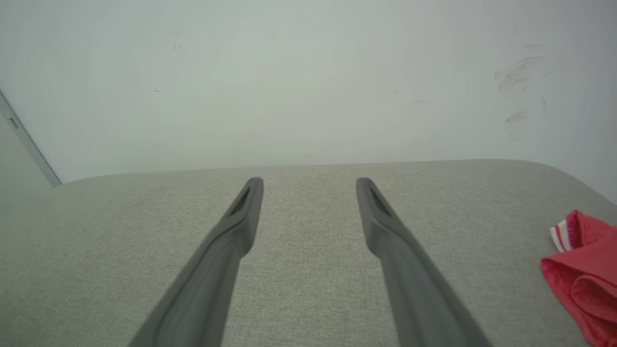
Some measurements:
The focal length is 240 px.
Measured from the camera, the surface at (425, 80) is 500 mm away.
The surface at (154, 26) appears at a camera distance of 541 mm.
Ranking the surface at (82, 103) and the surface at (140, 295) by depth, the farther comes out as the surface at (82, 103).
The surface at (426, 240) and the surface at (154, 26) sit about 701 mm from each other.
